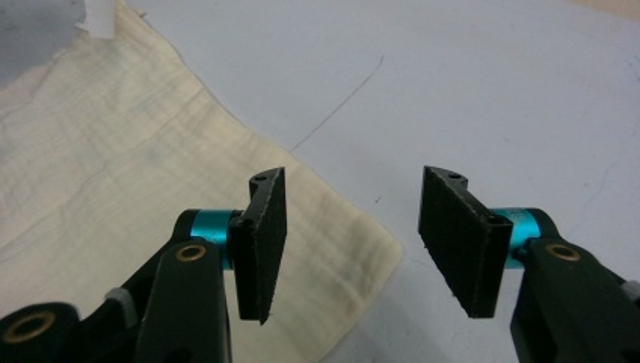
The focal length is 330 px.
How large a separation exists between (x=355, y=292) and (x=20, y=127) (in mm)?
243

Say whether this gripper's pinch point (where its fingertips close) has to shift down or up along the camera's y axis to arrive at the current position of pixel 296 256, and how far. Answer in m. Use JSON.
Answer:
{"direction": "down", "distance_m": 0.028}

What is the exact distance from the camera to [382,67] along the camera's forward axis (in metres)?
0.205

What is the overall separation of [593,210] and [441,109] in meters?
0.085

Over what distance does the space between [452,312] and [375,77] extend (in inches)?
5.40

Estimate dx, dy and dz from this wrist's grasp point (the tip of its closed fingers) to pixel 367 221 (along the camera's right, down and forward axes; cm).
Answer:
(1.4, 1.3, 4.4)

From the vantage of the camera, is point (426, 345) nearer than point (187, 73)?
Yes

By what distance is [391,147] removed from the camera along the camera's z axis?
175mm

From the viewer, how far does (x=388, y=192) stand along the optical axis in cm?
16.2

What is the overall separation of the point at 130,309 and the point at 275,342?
0.274ft

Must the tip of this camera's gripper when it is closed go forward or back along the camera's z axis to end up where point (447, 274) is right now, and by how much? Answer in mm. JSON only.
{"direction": "back", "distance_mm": 24}

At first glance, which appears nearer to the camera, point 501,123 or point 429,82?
point 501,123

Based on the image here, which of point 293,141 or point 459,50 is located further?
point 459,50

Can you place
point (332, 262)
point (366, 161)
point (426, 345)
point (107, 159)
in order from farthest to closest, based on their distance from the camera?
1. point (107, 159)
2. point (366, 161)
3. point (332, 262)
4. point (426, 345)

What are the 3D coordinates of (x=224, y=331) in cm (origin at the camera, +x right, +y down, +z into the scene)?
(-1.4, 2.3, 5.0)

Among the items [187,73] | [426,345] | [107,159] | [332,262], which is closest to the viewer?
[426,345]

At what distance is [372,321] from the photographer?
0.440ft

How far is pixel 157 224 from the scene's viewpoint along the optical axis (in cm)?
16.8

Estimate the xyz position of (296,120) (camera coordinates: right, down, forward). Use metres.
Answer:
(-0.013, -0.035, 0.192)

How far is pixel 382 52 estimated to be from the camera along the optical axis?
21.3 cm

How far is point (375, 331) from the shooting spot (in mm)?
132

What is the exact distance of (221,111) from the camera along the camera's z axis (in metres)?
0.203

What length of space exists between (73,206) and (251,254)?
16.3 cm

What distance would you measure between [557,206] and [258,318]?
0.145 meters

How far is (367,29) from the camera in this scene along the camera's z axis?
226 millimetres

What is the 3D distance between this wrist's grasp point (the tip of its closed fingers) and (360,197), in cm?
5.2

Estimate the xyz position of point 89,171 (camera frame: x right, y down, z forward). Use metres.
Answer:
(-0.135, -0.005, 0.192)
